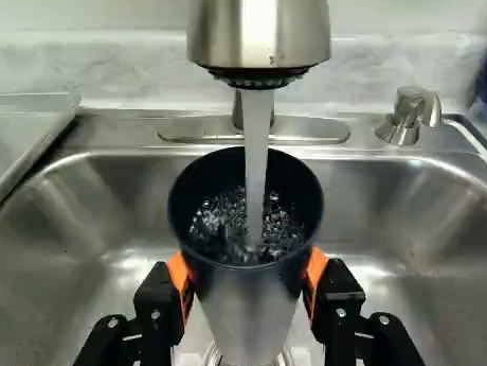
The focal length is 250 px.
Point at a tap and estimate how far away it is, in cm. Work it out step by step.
Position in the image: (418, 104)
Edge pixels: (398, 144), (427, 90)
Size in the image = √((427 − 398)² + (144 − 90)²) = 61 px
True size ≈ 7.3 cm
Distance = focal length × true size / size in the image = 250 × 7.3 / 61 = 29.9 cm
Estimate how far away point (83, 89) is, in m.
0.390
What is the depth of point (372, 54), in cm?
34.4
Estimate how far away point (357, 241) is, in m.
0.404
